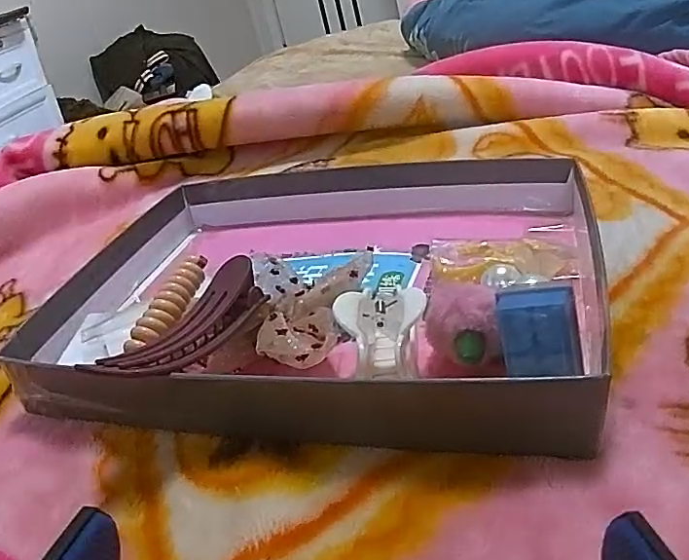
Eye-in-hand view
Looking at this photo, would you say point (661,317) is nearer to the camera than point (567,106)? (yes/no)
Yes

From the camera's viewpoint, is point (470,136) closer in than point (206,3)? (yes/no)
Yes

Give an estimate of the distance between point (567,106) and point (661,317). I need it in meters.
0.317

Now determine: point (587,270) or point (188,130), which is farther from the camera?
point (188,130)

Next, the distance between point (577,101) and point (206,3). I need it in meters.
2.897

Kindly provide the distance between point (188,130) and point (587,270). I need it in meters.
0.434

